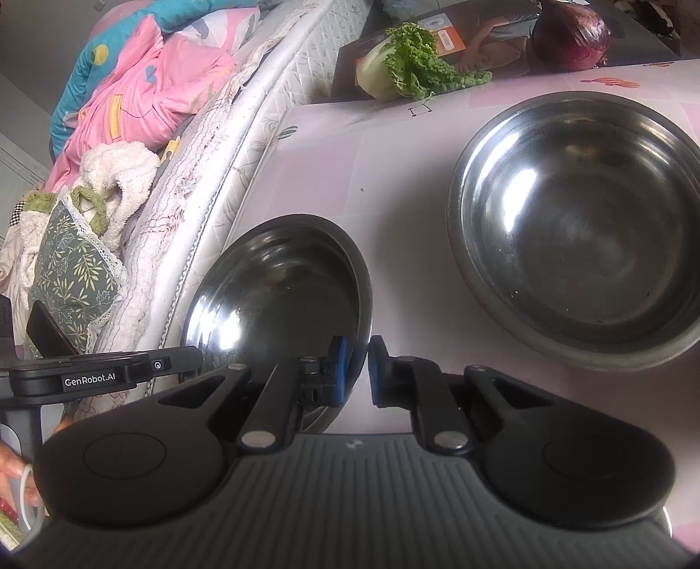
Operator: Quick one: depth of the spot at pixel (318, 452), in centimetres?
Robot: 5.3 centimetres
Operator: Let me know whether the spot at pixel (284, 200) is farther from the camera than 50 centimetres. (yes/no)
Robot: no
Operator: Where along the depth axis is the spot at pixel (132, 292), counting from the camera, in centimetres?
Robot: 33.4 centimetres
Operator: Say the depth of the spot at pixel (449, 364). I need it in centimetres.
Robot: 17.6 centimetres
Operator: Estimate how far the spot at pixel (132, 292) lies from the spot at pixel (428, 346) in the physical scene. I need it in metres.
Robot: 0.348 metres
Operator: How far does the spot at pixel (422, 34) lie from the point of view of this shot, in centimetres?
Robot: 31.3 centimetres
